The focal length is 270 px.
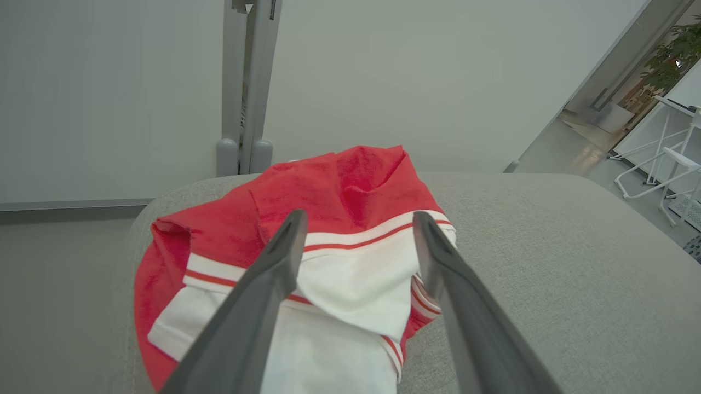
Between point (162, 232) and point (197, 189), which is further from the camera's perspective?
point (197, 189)

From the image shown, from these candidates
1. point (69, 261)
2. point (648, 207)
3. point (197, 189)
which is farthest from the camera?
point (648, 207)

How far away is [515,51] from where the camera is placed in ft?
2.02

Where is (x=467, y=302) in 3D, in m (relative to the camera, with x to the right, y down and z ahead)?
(0.031, 0.023, 0.071)

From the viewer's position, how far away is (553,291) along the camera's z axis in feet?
0.97

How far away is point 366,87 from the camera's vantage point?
559 mm

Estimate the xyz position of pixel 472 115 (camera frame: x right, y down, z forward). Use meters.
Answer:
(0.326, -0.278, 0.718)

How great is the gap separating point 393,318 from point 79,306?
0.60 m

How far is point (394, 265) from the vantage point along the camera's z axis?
17.0 centimetres

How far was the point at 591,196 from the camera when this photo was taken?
564 mm

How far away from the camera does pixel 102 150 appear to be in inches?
18.12

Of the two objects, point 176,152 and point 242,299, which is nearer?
point 242,299

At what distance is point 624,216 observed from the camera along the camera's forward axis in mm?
535

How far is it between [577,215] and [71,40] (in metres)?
0.85

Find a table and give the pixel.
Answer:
[678,106]

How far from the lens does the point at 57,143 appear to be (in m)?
0.42

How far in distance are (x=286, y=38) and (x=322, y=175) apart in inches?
15.39

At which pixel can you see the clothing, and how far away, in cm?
(350,186), 19.3 cm

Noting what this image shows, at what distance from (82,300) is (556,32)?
3.826 feet
